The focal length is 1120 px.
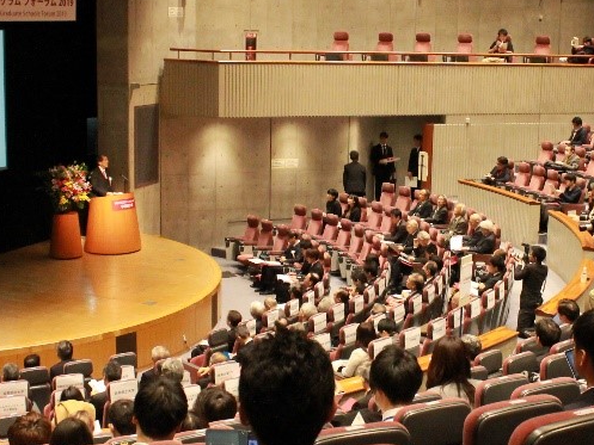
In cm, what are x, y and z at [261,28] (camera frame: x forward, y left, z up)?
(2137, 67, 370)

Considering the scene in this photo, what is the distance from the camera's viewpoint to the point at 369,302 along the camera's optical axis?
12495mm

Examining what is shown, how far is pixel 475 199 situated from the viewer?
62.0ft

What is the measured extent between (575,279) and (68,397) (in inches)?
252

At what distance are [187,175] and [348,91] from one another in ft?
10.4

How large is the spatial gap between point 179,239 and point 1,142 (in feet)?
17.7

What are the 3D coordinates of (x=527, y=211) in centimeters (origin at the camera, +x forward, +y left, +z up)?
(1673, -348, 16)

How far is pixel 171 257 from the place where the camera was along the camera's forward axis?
52.6 ft

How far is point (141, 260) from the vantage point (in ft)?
51.5

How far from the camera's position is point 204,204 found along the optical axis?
20041 mm

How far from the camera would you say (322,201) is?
21.6 metres

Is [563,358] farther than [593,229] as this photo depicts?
No

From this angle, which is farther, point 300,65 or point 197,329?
point 300,65

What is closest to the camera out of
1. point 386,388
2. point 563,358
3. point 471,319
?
point 386,388

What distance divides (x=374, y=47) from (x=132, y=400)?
53.5ft

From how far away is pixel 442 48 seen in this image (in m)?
23.0

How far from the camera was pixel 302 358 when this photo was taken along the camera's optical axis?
2.36 meters

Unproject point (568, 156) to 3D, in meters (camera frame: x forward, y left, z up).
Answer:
(17.98, -4.42, 1.07)

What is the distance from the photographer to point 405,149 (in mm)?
22019

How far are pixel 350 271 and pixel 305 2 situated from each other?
7.38 m

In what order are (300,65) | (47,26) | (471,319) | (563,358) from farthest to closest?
(300,65), (47,26), (471,319), (563,358)

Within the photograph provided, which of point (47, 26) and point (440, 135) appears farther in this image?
point (440, 135)

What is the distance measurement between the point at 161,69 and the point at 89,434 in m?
14.0
